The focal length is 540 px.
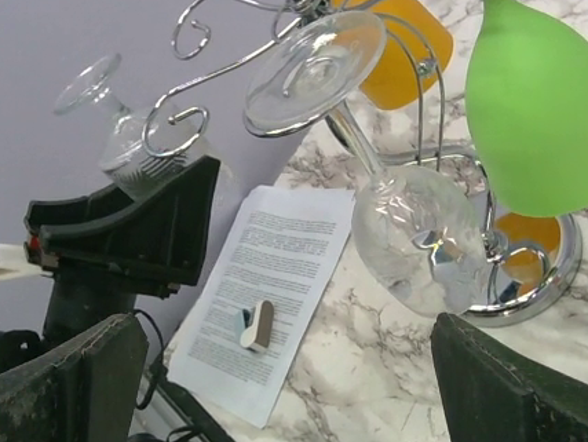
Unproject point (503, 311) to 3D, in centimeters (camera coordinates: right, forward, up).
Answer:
(18.8, 47.6, -8.2)

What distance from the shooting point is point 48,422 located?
0.309ft

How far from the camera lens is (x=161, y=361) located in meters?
0.770

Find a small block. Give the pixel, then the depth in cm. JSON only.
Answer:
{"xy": [258, 324], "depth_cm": 64.6}

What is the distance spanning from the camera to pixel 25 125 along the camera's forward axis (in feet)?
2.125

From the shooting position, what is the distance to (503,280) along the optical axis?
0.486m

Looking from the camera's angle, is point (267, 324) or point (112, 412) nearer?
point (112, 412)

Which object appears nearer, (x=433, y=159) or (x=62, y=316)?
(x=62, y=316)

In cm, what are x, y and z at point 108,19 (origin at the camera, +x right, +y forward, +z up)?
(-22.6, 67.8, 24.4)

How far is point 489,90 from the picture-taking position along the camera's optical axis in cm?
28.0

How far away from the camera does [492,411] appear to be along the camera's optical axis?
9.7 centimetres

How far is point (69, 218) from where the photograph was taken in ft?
1.305

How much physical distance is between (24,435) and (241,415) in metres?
0.567

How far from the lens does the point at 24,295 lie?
0.687 meters

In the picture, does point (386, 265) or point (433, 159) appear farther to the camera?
point (433, 159)

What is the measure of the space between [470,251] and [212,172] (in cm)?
17.3

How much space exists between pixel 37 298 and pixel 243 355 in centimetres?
27.9

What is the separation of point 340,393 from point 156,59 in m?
0.482
